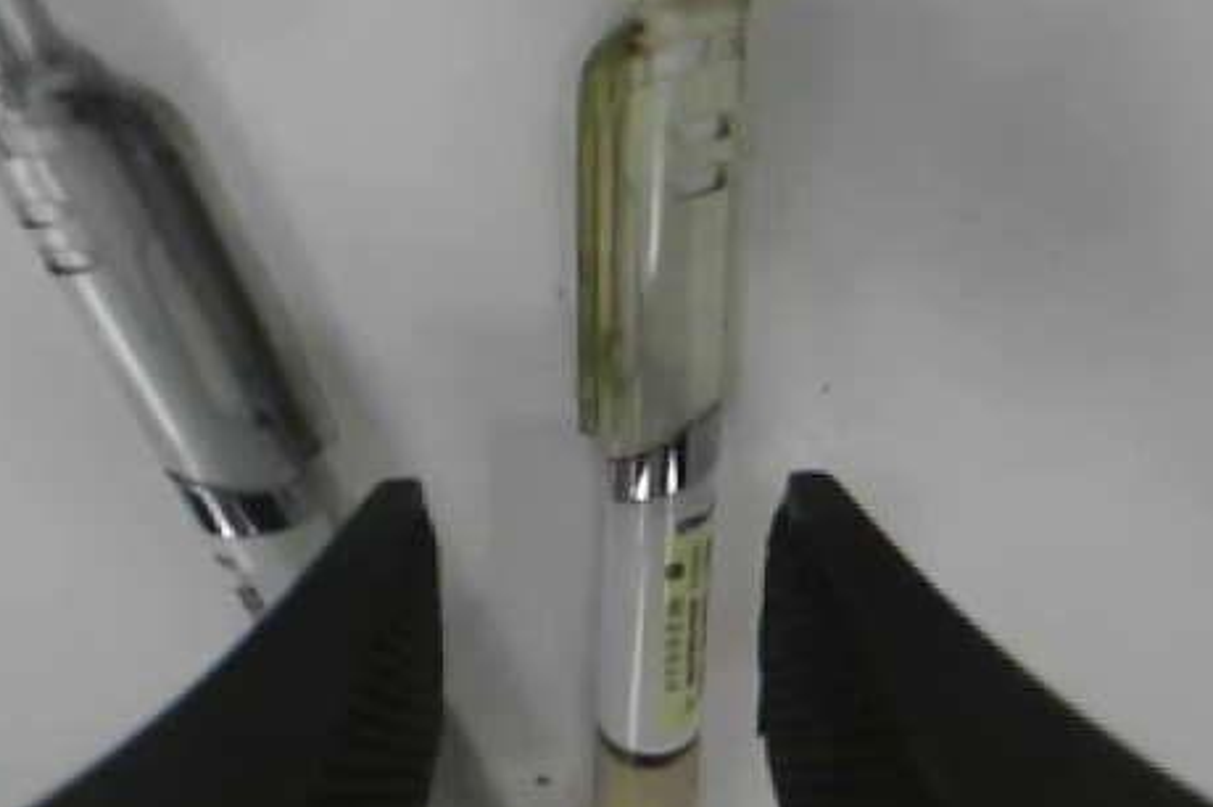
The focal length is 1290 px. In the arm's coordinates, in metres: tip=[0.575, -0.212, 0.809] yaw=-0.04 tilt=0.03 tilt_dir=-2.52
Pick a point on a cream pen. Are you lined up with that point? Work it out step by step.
Cream pen: pixel (655, 454)
Where the gripper would land: (594, 439)
Gap right in the image ≈ 0.006 m
Gap up in the image ≈ -0.002 m
Image right, in the arm's axes = (cos(yaw), sin(yaw)) = (cos(-0.04), sin(-0.04)) = (0.999, -0.040)
Image up, in the arm's axes = (-sin(yaw), cos(yaw)) = (0.040, 0.999)
Move = gap right × image right + gap up × image up = 0.006 × (0.999, -0.040) + (-0.002) × (0.040, 0.999) = (0.006, -0.002) m
Goal = tip + move = (0.575, -0.212) + (0.006, -0.002) = (0.581, -0.214) m
Length of the move = √(0.006² + (-0.002)²) = 0.006 m
Lined up (within 0.02 m)? 0.006 < 0.02, so yes
